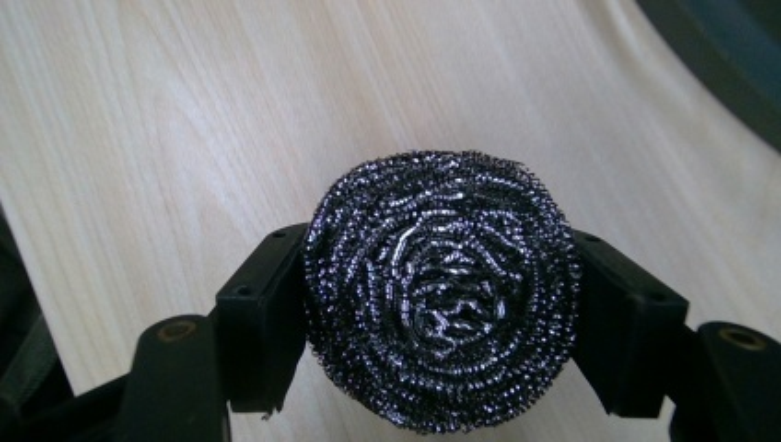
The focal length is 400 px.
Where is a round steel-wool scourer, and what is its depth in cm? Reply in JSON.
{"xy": [442, 269], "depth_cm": 6.3}
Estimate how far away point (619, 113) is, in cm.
13.7
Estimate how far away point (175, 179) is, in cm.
14.2
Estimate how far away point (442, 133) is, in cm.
13.9
